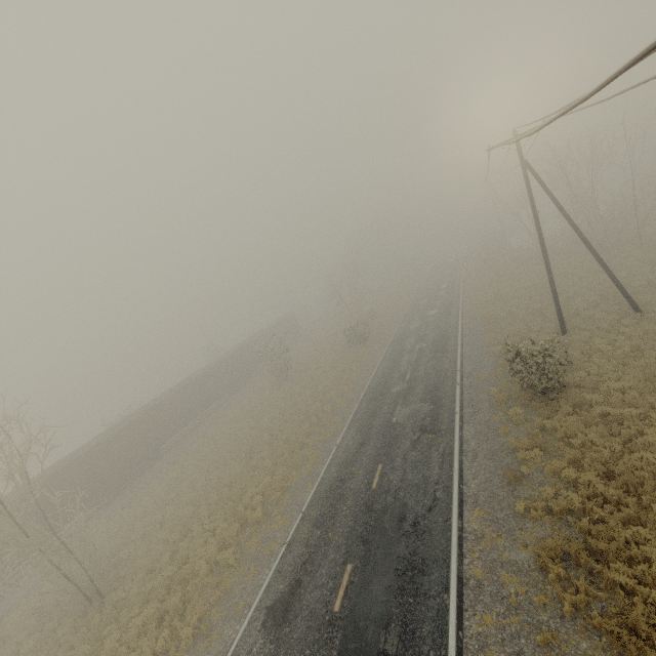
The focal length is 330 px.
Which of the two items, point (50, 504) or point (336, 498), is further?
point (50, 504)

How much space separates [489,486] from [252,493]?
43.3 feet

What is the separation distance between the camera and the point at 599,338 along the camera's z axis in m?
17.8

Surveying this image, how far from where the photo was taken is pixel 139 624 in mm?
13664

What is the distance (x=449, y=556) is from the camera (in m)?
10.5

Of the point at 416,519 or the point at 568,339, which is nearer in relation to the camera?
the point at 416,519

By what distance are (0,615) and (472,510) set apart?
2703 centimetres

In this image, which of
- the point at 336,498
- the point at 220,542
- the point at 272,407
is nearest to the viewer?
the point at 336,498

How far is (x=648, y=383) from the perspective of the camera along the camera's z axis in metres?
13.1

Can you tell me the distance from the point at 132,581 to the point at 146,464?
1412cm

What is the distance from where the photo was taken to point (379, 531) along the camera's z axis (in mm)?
12500

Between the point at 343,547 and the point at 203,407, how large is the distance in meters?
27.7

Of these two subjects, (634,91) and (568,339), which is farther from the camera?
(634,91)

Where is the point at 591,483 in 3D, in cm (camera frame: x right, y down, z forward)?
(866, 509, 1076)

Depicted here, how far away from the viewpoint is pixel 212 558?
1549cm

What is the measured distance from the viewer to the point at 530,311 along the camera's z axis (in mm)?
25750

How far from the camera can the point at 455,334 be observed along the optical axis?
2789 centimetres

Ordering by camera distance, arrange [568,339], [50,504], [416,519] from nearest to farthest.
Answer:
[416,519] → [568,339] → [50,504]

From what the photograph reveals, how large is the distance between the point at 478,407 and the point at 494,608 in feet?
32.2

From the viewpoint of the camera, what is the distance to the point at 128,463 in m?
28.0

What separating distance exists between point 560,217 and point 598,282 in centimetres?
1269

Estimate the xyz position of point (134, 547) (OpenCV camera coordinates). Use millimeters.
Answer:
(-11468, 13050, 19469)
